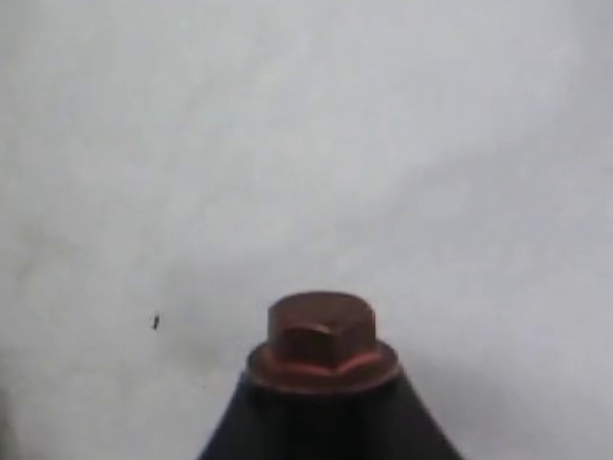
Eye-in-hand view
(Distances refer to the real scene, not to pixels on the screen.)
Question: What is the distance between the spot at <338, 210> and the spot at <494, 349>, measured point to point?
Answer: Around 4.0 cm

Question: What is the distance between the spot at <220, 411> and the spot at <439, 50>, measured point to point?
Answer: Around 7.8 cm

Question: What is the distance between the spot at <376, 135> and the spot at <147, 359>, measured point to point?
Answer: Around 5.9 cm

Question: What depth does the camera see the spot at <338, 210> at?
Answer: Around 14.9 cm

